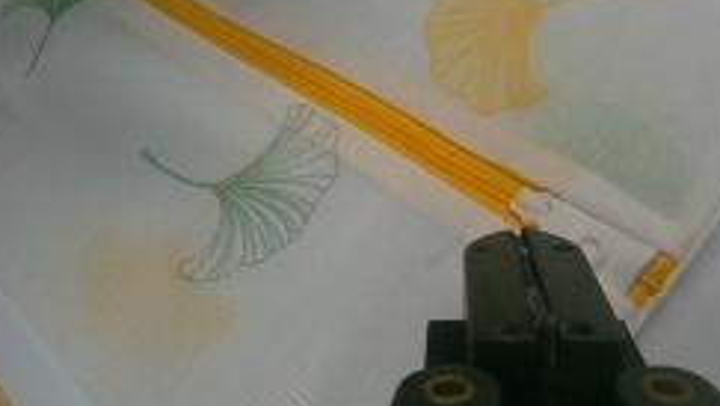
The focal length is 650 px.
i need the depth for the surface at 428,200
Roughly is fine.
Looks like 6 inches.
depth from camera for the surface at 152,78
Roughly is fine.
Depth: 8 inches.
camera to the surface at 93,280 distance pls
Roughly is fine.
It's roughly 7 inches from the lens.
